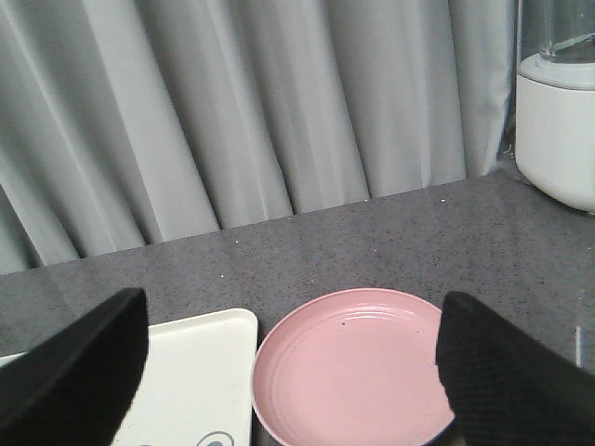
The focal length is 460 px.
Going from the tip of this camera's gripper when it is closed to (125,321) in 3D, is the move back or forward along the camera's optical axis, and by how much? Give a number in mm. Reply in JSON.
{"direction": "back", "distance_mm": 19}

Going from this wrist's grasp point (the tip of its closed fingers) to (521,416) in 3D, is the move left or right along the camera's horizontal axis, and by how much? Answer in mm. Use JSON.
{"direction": "right", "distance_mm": 40}

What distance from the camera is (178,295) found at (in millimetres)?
636

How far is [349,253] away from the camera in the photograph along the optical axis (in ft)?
2.070

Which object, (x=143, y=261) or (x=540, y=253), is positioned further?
(x=143, y=261)

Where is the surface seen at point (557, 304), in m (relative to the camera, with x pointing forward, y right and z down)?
(0.468, 0.261, 0.096)

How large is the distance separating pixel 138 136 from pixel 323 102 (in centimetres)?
28.4

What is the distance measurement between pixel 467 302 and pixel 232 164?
0.660 meters

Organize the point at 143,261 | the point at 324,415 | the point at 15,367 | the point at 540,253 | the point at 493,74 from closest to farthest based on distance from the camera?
the point at 15,367 < the point at 324,415 < the point at 540,253 < the point at 493,74 < the point at 143,261

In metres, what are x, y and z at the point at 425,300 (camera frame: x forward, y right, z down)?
(0.514, 0.141, 0.102)

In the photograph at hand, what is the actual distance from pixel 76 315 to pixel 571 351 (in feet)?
1.968

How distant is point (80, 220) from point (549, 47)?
2.480 feet

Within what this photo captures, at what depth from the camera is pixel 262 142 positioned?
0.708 metres

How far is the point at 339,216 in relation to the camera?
735 millimetres

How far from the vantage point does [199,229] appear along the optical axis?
782mm

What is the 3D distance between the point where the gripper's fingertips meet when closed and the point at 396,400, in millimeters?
320

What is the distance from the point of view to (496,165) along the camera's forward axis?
73.1 cm

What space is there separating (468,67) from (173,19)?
1.406 ft

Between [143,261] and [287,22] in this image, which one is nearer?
[287,22]

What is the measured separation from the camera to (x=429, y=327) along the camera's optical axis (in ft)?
1.480

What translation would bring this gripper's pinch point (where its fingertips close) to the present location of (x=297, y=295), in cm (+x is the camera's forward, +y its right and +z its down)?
(45.4, -0.1, 7.8)

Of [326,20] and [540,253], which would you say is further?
[326,20]

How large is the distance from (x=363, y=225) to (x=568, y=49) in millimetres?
344

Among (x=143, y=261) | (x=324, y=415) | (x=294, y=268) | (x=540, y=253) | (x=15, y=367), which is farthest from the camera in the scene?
(x=143, y=261)

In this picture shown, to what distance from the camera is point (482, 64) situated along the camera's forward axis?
67.9 centimetres

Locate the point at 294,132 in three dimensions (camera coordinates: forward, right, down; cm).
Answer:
(73.1, -0.6, -12.2)

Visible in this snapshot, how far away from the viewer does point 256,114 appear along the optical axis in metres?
0.686
